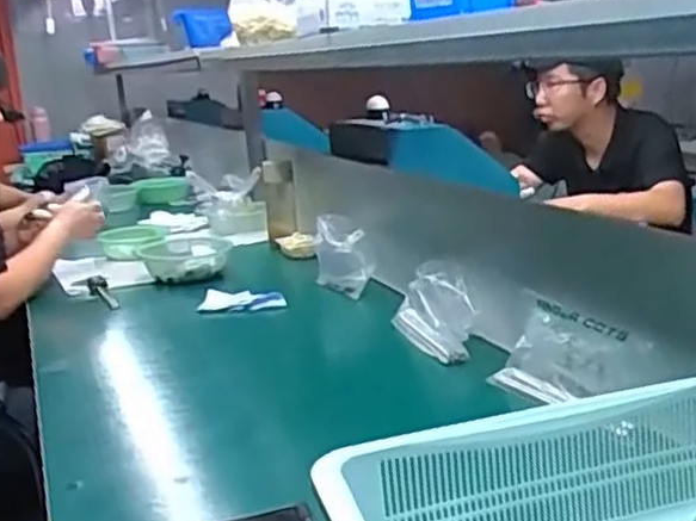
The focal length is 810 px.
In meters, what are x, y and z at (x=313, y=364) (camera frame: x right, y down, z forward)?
(-0.058, 0.176, 1.383)

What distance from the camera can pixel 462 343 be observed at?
1118 millimetres

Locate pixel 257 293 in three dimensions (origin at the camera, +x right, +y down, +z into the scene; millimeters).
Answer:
(-160, 60, 1454)

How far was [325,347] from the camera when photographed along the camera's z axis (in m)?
1.394

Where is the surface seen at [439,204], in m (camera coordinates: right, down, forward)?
(0.168, -0.102, 1.478)

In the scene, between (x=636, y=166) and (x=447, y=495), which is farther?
(x=636, y=166)

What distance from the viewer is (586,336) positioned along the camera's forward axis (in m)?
0.910

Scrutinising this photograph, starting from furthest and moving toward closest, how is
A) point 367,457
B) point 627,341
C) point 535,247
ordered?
point 535,247
point 627,341
point 367,457

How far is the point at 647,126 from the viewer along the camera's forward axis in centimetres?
189.0

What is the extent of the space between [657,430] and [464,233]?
2.656ft

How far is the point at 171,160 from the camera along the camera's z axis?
9.386ft

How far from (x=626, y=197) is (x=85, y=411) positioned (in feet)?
4.037

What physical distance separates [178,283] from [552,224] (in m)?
0.751

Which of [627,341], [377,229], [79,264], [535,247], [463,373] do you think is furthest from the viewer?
[79,264]

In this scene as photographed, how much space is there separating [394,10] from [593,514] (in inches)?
35.33

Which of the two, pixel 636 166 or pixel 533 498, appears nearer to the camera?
pixel 533 498

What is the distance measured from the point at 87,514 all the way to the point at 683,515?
550 mm

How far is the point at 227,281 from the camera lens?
1539 mm

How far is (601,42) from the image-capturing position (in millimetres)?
661

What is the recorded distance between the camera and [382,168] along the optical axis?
1.503 meters

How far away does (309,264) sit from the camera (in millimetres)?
1782

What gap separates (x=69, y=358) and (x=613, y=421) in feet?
3.024

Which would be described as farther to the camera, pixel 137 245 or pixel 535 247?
pixel 137 245
